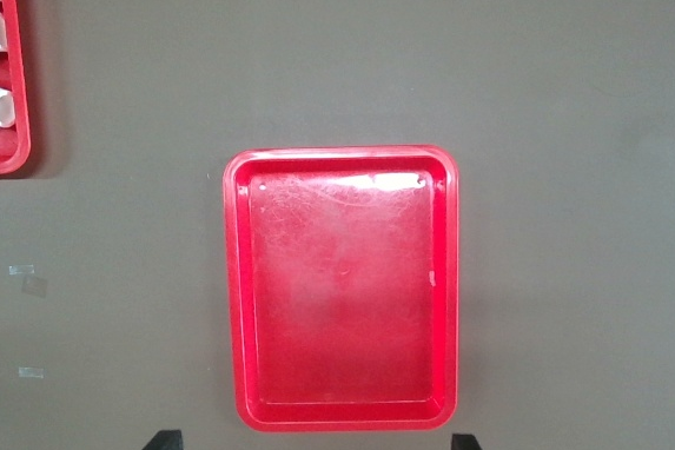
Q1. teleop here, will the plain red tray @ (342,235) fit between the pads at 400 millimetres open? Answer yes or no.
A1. Yes

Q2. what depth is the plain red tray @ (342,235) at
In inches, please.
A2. 21.6

